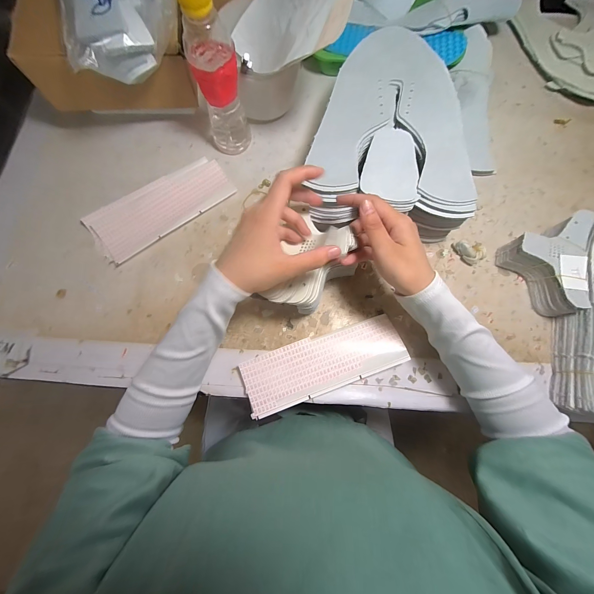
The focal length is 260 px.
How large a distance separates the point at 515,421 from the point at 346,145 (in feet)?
1.187

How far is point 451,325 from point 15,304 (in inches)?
21.96

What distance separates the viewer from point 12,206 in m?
0.400

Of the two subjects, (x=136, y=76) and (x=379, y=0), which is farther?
(x=379, y=0)

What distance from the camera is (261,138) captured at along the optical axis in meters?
0.432

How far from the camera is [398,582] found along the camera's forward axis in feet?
0.490

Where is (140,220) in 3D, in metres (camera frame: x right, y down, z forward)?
(-0.227, -0.110, 0.378)

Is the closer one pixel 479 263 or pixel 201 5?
pixel 201 5

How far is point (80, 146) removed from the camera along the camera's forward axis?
42.0 centimetres

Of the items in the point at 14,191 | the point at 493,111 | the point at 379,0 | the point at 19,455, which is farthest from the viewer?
the point at 19,455

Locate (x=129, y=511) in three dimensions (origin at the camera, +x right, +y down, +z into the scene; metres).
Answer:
(-0.131, 0.168, 0.205)

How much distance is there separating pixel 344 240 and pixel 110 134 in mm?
439

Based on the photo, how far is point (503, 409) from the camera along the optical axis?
10.69 inches

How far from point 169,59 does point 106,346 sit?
38.8 centimetres

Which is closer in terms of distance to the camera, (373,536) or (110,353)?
(373,536)

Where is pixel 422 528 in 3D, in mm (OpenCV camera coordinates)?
(85, 156, 176)

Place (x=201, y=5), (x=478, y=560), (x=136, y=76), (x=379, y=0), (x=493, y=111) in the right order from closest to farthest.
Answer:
(x=478, y=560) → (x=201, y=5) → (x=136, y=76) → (x=493, y=111) → (x=379, y=0)

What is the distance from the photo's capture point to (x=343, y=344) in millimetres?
333

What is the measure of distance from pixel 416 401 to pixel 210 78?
0.470m

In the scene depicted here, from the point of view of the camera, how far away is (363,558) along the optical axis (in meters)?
0.161

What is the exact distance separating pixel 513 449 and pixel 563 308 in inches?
7.52

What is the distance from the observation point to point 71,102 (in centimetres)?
36.7

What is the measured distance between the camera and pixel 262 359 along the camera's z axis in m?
0.333
